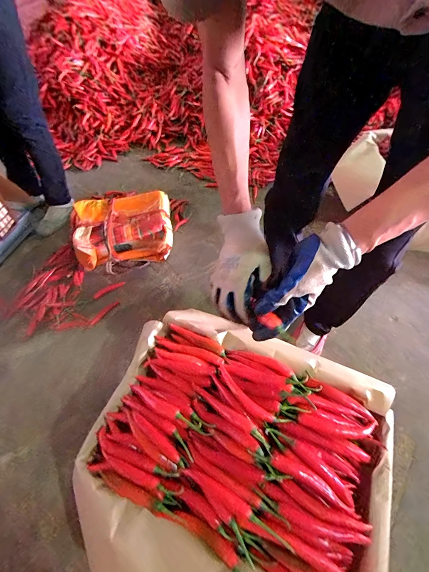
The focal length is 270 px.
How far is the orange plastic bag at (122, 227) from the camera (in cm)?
109.1
